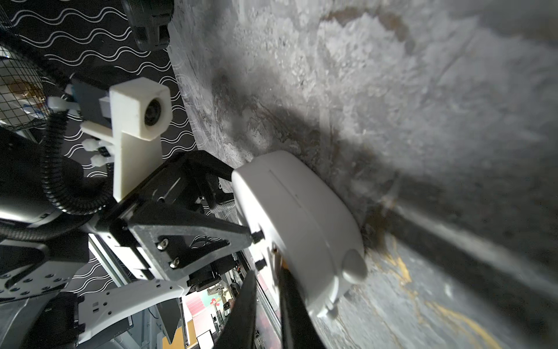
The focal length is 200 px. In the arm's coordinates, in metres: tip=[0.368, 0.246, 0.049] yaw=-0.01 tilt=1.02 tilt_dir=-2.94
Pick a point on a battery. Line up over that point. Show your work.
Battery: at (278, 258)
Going straight down, the gripper lands at: (339, 236)
Error right in the image ≈ -0.003 m
Error up in the image ≈ 0.009 m, ignoring height (the point only appears below the landing spot because of the viewpoint)
Image right, in the arm's axes = (cos(yaw), sin(yaw)) = (cos(-0.01), sin(-0.01)) = (1.000, -0.010)
Image up, in the arm's axes = (-sin(yaw), cos(yaw)) = (0.010, 1.000)
Move = error right × image right + error up × image up = -0.003 × (1.000, -0.010) + 0.009 × (0.010, 1.000) = (-0.003, 0.009) m
New position = tip + move = (0.368, 0.246) + (-0.003, 0.009) = (0.365, 0.255) m
Distance to move = √((-0.003)² + 0.009²) = 0.009 m
Lined up already (within 0.02 m)? 0.009 < 0.02, so yes
